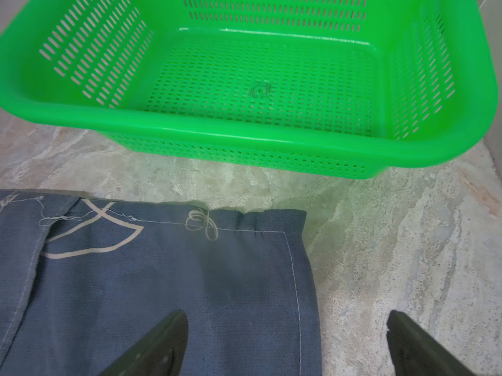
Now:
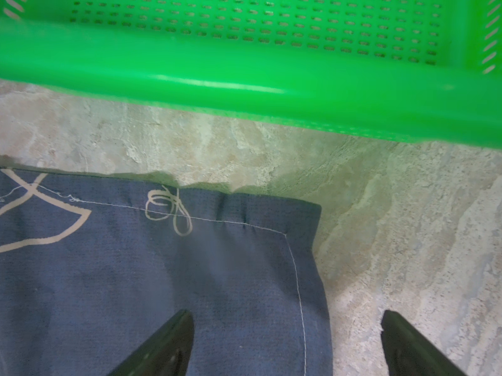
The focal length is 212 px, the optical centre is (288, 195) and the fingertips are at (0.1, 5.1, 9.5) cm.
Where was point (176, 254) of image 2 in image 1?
[205, 255]
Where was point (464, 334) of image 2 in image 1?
[412, 307]
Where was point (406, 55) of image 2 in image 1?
[353, 131]
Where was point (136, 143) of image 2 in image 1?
[180, 182]
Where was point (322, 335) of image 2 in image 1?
[312, 305]
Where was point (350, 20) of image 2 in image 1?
[319, 113]
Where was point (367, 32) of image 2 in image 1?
[330, 119]
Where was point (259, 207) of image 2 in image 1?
[266, 218]
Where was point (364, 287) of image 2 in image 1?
[340, 275]
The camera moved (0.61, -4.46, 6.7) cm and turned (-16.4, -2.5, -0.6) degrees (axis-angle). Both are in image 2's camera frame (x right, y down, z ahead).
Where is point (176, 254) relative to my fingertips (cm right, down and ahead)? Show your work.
In image 1: (205, 255)
Lens distortion: small
Without the rotation = (205, 255) rotated by (16.4, 2.5, 0.6) degrees = (218, 192)
Parallax in y = 192 - 254 = -62 px
Pixels from centre = 192 - 195 = -3 px
Depth = (focal length × move down - pixels from centre × move ahead) / parallax = (212 × (-4.46) - (-3) × 6.7) / (-62) = (-945.52 - (-20.1)) / (-62) = -925.42 / (-62) = 14.9 cm
Right of the camera ≈ -7.8 cm
Down from the camera ≈ 3.8 cm
From the fingertips = (right, down, depth) - fingertips = (-7.8, 3.8, 14.9) - (0.1, 5.1, 9.5) = (-7.9, -1.3, 5.4) cm
Between the fingers? no
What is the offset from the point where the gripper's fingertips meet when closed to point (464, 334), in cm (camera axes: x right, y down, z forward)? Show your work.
In image 1: (412, 307)
Lens distortion: small
Without the rotation = (412, 307) rotated by (16.4, 2.5, 0.6) degrees = (411, 241)
Parallax in y = 241 - 334 = -93 px
Pixels from centre = 241 - 195 = 46 px
Depth = (focal length × move down - pixels from centre × move ahead) / parallax = (212 × (-4.46) - 46 × 6.7) / (-93) = (-945.52 - 308.2) / (-93) = -1253.72 / (-93) = 13.5 cm
Right of the camera ≈ 11.3 cm
Down from the camera ≈ 8.3 cm
From the fingertips = (right, down, depth) - fingertips = (11.3, 8.3, 13.5) - (0.1, 5.1, 9.5) = (11.2, 3.2, 4.0) cm
Between the fingers? no
